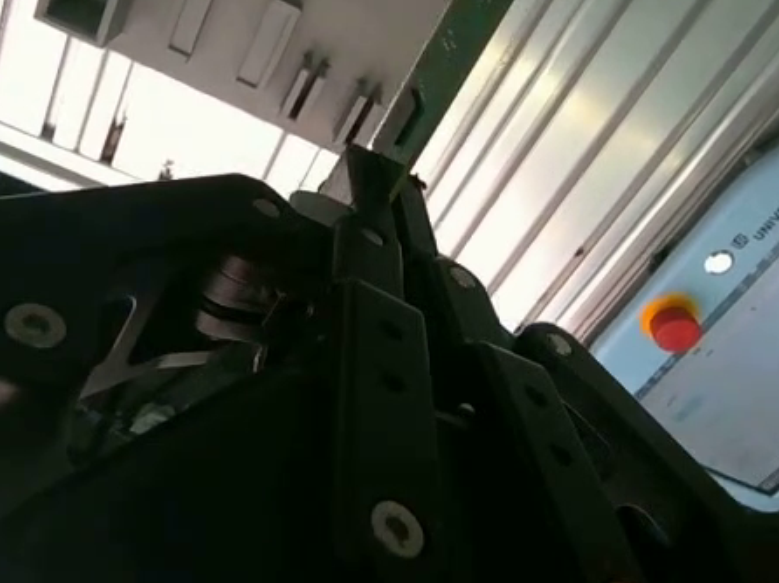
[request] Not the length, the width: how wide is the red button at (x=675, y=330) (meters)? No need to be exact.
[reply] 0.03 m
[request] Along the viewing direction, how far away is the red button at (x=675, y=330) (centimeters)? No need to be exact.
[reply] 44 cm
